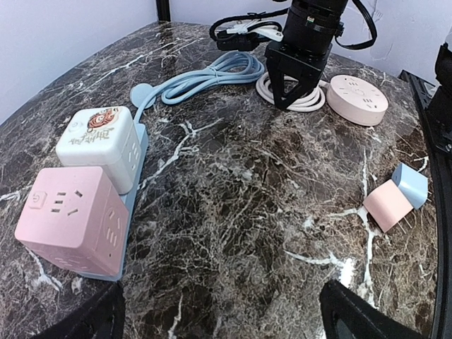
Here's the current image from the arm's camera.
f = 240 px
**Determine if the end effector, advanced 5.2 cm along its pointing direction, would still be short of the pink cube seen at (73, 222). Answer yes or no.**
No.

**Report the horizontal and vertical correction that brings the gripper in line with the plug seen at (99, 137). Reply in plain English.**
Move 9.4 cm to the left and 4.2 cm up to align with the plug seen at (99, 137).

**Lateral shift needed to align the end effector with the pink cube seen at (73, 222)? Reply in plain English.**
About 8.9 cm to the left, I think.

**The plug seen at (99, 137): still ahead of the fingertips after they advance 17 cm in the direction they face? Answer yes or no.**
No.

**What's the end-effector-frame vertical offset between the gripper's line and the pink cube seen at (73, 222)? Reply in plain English.**
Just 0.9 cm up.

